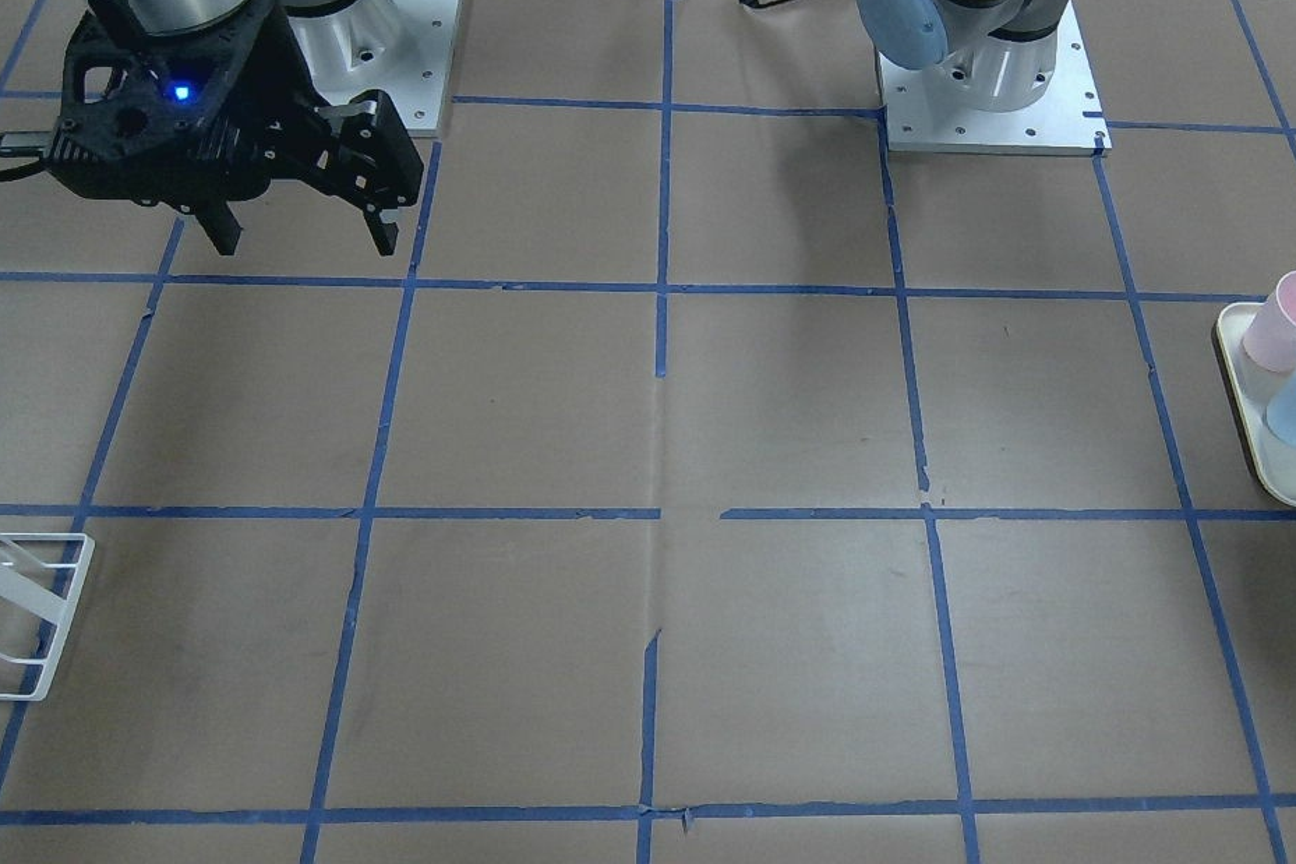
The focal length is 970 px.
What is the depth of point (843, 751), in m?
0.764
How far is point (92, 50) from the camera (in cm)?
40.9
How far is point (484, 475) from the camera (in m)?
0.863
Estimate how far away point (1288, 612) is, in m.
0.837
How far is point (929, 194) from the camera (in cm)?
104.3
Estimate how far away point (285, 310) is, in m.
0.943
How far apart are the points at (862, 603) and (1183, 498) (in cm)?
31.3
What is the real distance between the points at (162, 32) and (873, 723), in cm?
65.9
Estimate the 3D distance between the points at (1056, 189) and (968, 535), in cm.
42.2
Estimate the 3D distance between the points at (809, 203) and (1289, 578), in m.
0.573
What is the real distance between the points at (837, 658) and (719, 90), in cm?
64.1
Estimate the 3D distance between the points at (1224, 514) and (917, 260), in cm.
37.3
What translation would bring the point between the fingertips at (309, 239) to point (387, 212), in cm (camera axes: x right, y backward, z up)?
5.6, 3.0, 1.1
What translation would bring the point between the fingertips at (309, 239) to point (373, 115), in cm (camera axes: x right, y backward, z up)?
6.9, 8.4, 5.1
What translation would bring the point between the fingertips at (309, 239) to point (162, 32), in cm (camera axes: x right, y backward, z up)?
0.9, 16.0, 6.5
